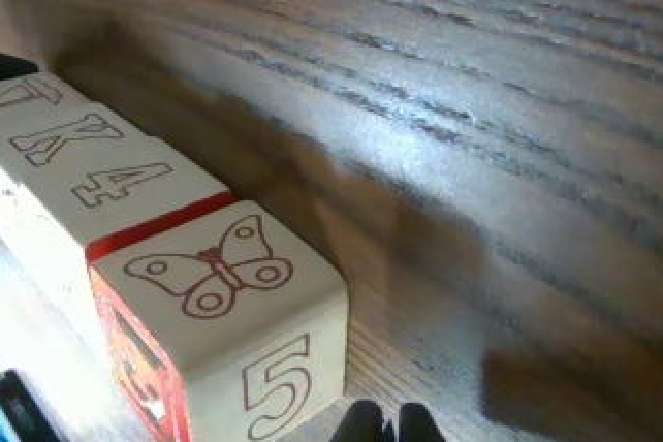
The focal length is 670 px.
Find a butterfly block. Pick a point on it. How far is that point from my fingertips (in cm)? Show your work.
Where the fingertips would meet: at (383, 433), depth ≈ 9.5 cm
Butterfly block: at (222, 296), depth ≈ 10.1 cm
Forward = object depth − fingertip depth = 10.1 − 9.5 = 0.6 cm
Right of the fingertips ≈ -2.4 cm
Down from the fingertips ≈ -1.8 cm
Total distance = √(forward² + right² + down²) = √(0.6² + (-2.4)² + (-1.8)²) = 3.1 cm
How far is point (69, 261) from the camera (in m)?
0.11
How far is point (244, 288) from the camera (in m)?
0.10
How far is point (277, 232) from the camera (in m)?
0.12
